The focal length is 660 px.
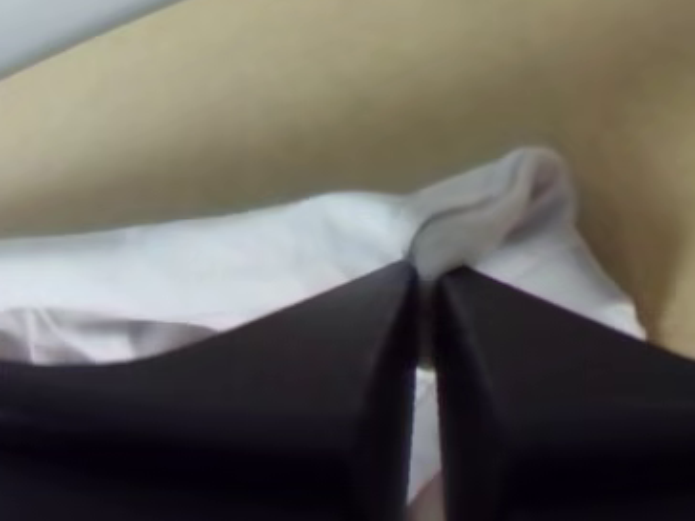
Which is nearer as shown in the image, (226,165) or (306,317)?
(306,317)

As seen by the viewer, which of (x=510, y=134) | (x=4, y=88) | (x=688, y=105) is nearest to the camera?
(x=688, y=105)

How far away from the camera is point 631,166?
0.579ft

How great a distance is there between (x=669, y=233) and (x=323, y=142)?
0.387ft

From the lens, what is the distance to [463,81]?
8.10 inches

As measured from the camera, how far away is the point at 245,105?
0.796 ft

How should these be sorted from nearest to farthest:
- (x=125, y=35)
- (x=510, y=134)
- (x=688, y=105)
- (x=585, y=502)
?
(x=585, y=502) → (x=688, y=105) → (x=510, y=134) → (x=125, y=35)

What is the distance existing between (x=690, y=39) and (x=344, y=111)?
0.118 m

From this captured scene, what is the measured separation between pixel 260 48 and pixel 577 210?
0.456 ft

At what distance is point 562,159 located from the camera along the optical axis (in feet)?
0.604

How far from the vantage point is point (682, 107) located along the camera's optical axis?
17.2cm

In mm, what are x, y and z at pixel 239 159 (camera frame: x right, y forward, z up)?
(-40, 239, 36)

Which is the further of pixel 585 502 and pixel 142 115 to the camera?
pixel 142 115

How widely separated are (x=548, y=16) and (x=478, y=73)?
0.101 ft

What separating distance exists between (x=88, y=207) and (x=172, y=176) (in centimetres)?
4.8

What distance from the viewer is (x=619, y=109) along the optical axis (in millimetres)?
181

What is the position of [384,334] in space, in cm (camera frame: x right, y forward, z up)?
(0.4, 7.1, -0.8)

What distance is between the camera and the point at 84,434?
43 millimetres

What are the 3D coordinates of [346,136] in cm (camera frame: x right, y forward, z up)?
(0.0, 22.1, 4.2)

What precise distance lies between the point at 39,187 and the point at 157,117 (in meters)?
0.077

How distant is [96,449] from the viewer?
1.70 inches

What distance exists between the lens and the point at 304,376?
0.058 metres
